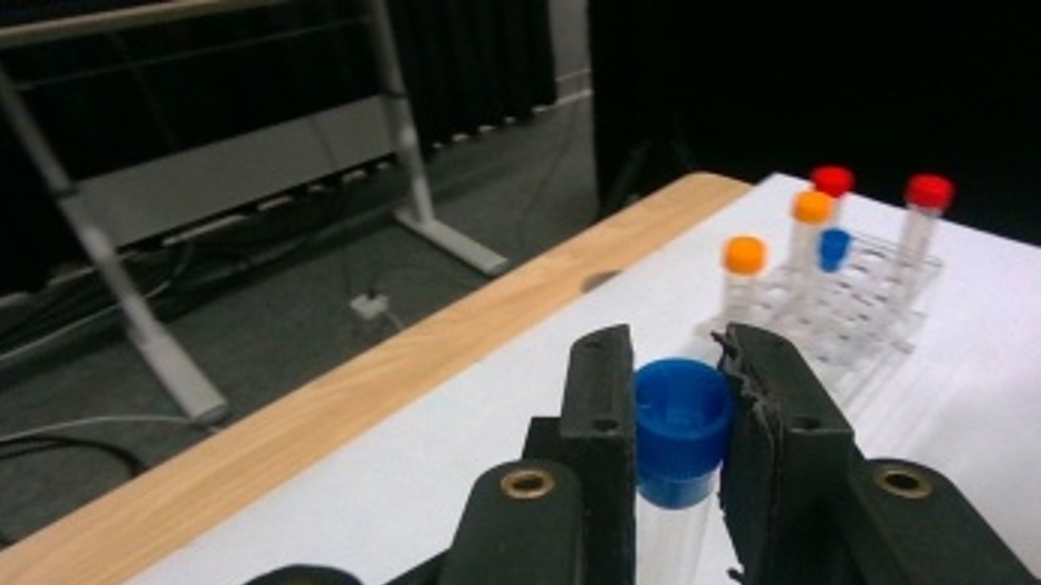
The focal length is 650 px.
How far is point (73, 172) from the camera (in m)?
1.45
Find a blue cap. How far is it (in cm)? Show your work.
Pixel: (682, 388)
Edges: (681, 361), (686, 505)
Apparent span = √((686 - 681)² + (505 - 361)²) = 144 px
True span ≈ 2.1 cm
Depth = focal length · true span / apparent span = 650 · 2.1 / 144 = 9.5 cm
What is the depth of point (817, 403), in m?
0.08
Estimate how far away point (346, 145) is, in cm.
168.4
